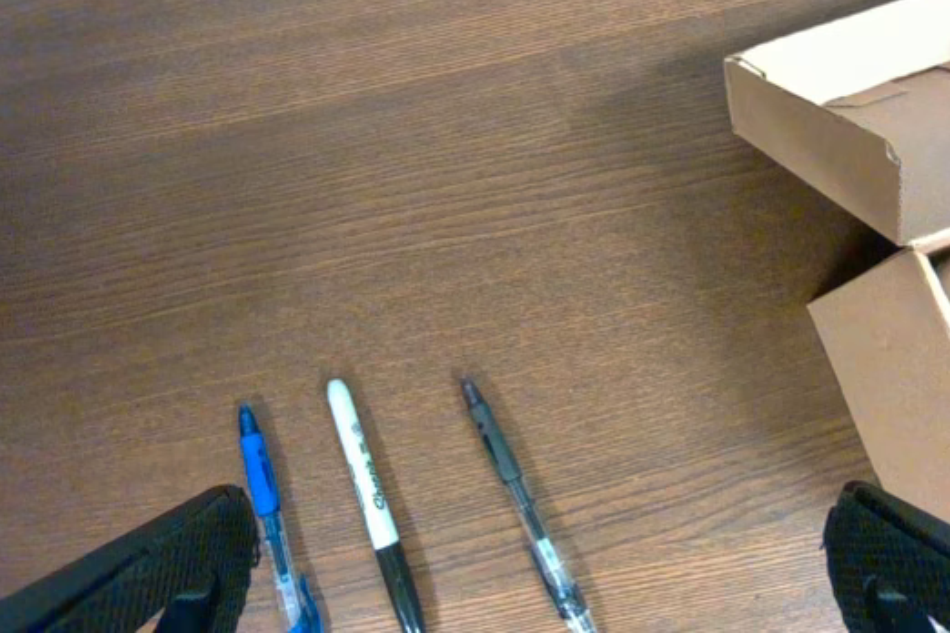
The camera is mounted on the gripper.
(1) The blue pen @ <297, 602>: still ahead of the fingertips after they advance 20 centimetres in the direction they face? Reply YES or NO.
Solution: NO.
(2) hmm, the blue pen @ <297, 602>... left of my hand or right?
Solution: Left, judging by the image.
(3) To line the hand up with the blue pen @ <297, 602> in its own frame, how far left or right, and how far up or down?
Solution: The gripper should go 12.3 centimetres to the left and 18.2 centimetres down.
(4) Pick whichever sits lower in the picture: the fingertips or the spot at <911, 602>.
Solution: The spot at <911, 602> is lower in the picture.
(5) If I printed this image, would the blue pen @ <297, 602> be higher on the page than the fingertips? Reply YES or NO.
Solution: NO.
